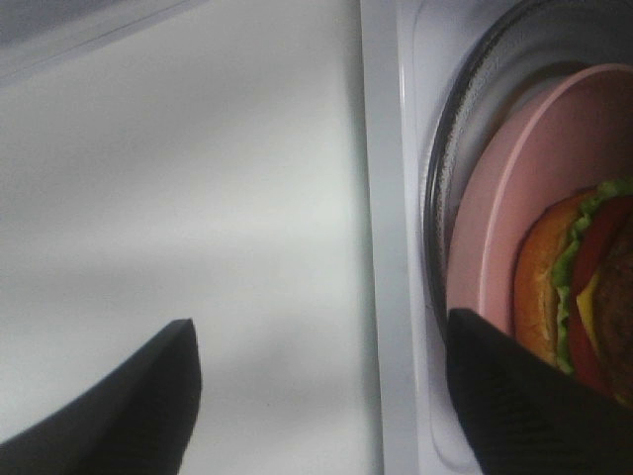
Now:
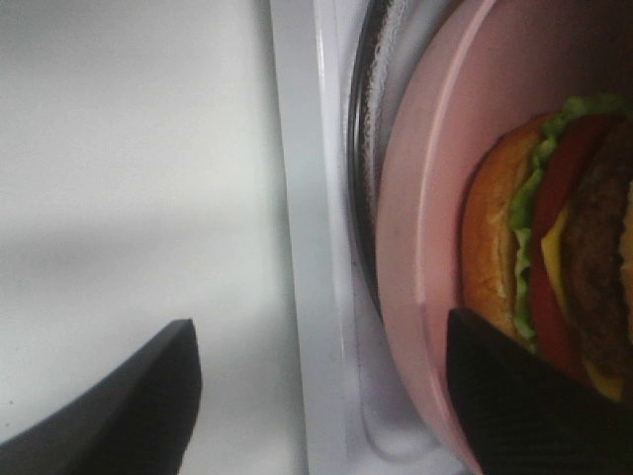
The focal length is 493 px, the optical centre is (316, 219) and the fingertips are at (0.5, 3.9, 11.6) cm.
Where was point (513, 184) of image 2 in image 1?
[555, 251]
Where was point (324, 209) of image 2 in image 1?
[404, 264]
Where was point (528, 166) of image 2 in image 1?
[567, 237]
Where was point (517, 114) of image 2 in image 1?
[563, 187]
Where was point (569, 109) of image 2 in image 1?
[602, 191]
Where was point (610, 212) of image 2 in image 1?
[630, 279]
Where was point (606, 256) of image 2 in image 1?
[628, 313]
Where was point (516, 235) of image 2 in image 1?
[557, 291]
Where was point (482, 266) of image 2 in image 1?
[530, 314]
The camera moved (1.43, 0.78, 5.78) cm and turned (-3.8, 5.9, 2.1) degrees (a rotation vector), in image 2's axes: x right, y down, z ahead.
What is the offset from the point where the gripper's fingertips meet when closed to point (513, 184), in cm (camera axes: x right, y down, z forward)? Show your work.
Same point in image 1: (555, 251)
Lens distortion: small
Without the rotation = (555, 251) rotated by (3.8, -5.9, -2.1) degrees = (495, 210)
Parallax in y = 210 - 184 = 26 px
Pixels from centre = 210 - 219 = -9 px
Depth = (focal length * move down - pixels from centre * move ahead) / parallax = (493 * 0.78 - (-9) * 5.78) / 26 = (384.54 - (-52.02)) / 26 = 436.56 / 26 = 16.8 cm
Right of the camera = (x - centre x) * depth / focal length = (513 - 316) * 16.8 / 493 = 6.7 cm
Down from the camera = (y - centre y) * depth / focal length = (184 - 219) * 16.8 / 493 = -1.2 cm
Offset = (right, down, depth) - fingertips = (6.7, -1.2, 16.8) - (0.5, 3.9, 11.6) = (6.2, -5.1, 5.2) cm
If I closed now, would that point be between the fingertips? no
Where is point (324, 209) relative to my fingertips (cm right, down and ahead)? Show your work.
Same point in image 1: (404, 264)
Lens distortion: small
Without the rotation = (404, 264) rotated by (3.8, -5.9, -2.1) degrees = (353, 229)
Parallax in x = 353 - 324 = 29 px
Pixels from centre = 353 - 316 = 37 px
Depth = (focal length * move right - pixels from centre * move ahead) / parallax = (493 * 1.43 - 37 * 5.78) / 29 = (704.99 - 213.86) / 29 = 491.13 / 29 = 16.9 cm
Right of the camera = (x - centre x) * depth / focal length = (324 - 316) * 16.9 / 493 = 0.3 cm
Down from the camera = (y - centre y) * depth / focal length = (209 - 219) * 16.9 / 493 = -0.3 cm
Offset = (right, down, depth) - fingertips = (0.3, -0.3, 16.9) - (0.5, 3.9, 11.6) = (-0.2, -4.2, 5.3) cm
If I closed now, would that point be between the fingertips? no
